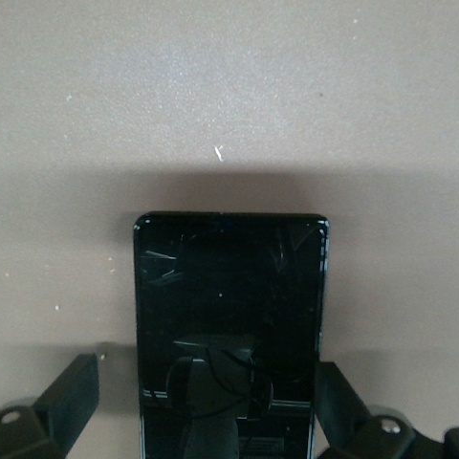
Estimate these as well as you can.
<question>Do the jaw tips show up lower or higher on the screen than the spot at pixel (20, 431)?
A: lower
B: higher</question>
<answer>B</answer>
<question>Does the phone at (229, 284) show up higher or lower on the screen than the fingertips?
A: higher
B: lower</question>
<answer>A</answer>
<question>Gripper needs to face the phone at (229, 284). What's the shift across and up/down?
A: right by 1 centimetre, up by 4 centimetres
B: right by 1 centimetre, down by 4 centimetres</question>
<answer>A</answer>
